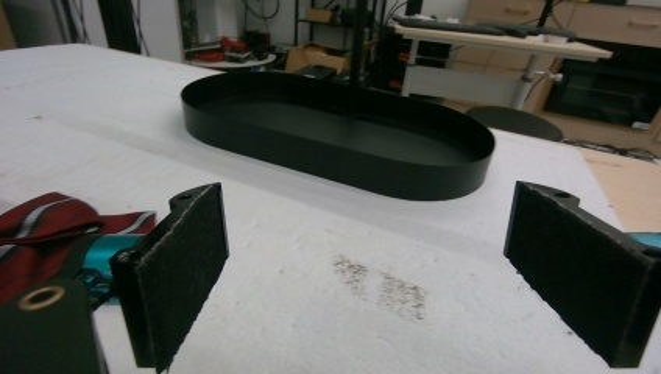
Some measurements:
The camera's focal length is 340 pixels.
camera depth of the surface at x=457, y=307 ... 16.5 cm
camera depth of the surface at x=33, y=108 ... 33.2 cm
camera depth of the surface at x=455, y=39 ... 128.8 cm
